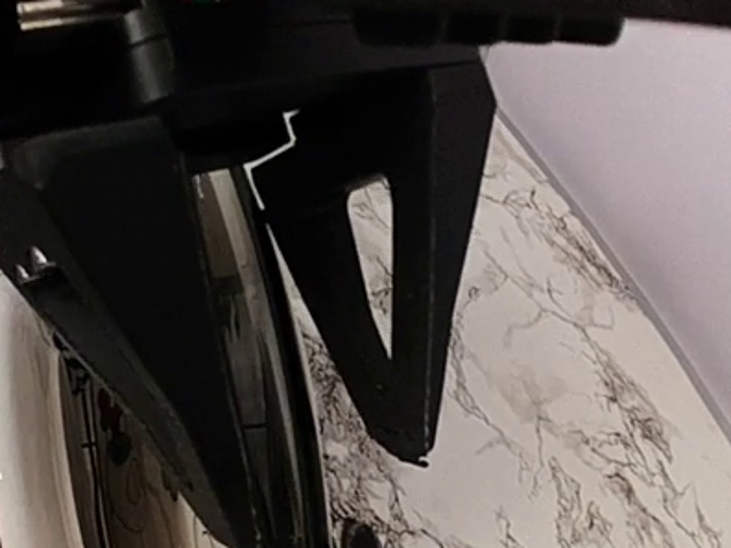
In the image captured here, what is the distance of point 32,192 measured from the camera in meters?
0.07

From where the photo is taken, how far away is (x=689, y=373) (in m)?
0.48

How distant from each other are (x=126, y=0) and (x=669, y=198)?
0.52m

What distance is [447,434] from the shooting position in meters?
0.41

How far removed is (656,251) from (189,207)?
527mm

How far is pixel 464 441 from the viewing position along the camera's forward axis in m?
0.41

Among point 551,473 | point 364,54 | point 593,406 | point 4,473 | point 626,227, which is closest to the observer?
point 364,54

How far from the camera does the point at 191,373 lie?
8.9 centimetres

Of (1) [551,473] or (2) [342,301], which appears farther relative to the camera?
(1) [551,473]

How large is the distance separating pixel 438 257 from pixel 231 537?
6.3 cm

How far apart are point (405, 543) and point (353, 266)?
10.37 inches

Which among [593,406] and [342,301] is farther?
[593,406]

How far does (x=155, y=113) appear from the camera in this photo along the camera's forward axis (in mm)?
82

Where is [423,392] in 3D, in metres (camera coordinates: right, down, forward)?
(0.012, 0.024, 0.128)

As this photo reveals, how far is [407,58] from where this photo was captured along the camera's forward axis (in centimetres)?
10.5

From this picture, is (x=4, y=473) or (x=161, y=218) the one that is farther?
(x=4, y=473)

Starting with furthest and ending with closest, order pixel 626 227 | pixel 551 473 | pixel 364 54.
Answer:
pixel 626 227 > pixel 551 473 > pixel 364 54

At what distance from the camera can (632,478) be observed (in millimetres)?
408

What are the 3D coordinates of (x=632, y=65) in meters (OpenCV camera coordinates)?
(0.241, -0.181, 0.514)

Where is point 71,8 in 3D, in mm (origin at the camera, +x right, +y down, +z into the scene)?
(-40, -36, 75)

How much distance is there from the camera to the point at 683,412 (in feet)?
1.49

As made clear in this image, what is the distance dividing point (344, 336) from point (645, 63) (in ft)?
1.56

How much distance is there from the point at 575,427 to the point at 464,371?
3.56 inches
